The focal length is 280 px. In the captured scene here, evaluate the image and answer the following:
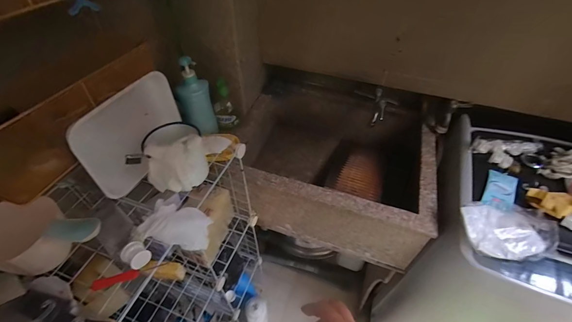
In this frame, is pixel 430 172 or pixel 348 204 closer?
pixel 348 204

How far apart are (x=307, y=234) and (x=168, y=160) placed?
0.516 meters

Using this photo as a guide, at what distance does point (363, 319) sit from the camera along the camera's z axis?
3.911ft

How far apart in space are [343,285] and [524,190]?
89.4 cm

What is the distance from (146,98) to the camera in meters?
0.569

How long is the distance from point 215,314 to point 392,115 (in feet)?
3.091

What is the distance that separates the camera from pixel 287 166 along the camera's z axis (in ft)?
3.491

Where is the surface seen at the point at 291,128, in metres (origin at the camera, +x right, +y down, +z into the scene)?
(0.024, -0.138, 1.175)

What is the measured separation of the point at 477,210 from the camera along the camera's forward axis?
60.5cm

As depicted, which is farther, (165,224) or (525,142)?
(525,142)

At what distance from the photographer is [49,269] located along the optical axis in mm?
437

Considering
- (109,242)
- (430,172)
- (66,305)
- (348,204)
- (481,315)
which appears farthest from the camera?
(481,315)

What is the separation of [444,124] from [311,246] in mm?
686

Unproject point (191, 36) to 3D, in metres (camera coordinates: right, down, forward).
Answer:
(-0.263, -0.346, 0.767)

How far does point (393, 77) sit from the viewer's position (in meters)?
0.840

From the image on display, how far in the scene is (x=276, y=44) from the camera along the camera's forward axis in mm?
902

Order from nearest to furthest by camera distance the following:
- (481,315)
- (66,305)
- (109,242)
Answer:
(66,305) → (109,242) → (481,315)

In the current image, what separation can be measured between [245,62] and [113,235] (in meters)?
0.583

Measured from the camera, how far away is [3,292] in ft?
1.250

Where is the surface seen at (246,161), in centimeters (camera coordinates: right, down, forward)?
(-15.0, 0.1, 104.4)

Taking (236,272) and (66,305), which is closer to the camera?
(66,305)

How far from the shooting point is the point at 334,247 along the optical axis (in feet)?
2.755

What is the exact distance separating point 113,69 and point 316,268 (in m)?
1.185
